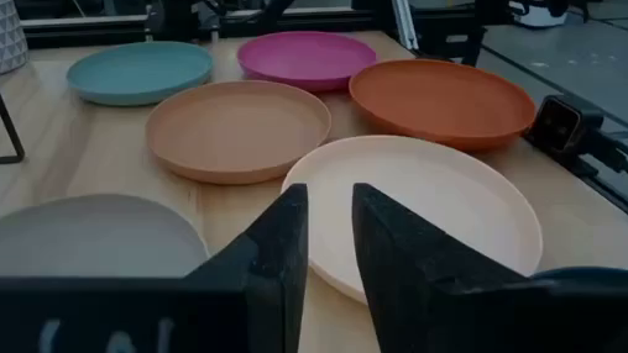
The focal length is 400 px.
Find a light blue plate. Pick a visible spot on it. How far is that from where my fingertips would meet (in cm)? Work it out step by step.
Where the fingertips would meet: pixel (336, 206), depth ≈ 11.0 cm
Light blue plate: pixel (130, 75), depth ≈ 54.4 cm
Ahead = object depth − fingertip depth = 54.4 − 11.0 = 43.4 cm
Right of the fingertips ≈ -24.1 cm
Down from the fingertips ≈ -10.1 cm
Distance = √(ahead² + right² + down²) = √(43.4² + (-24.1)² + (-10.1)²) = 50.7 cm
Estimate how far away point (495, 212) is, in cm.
31.6
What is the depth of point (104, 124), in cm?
43.6
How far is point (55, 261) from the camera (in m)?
0.265
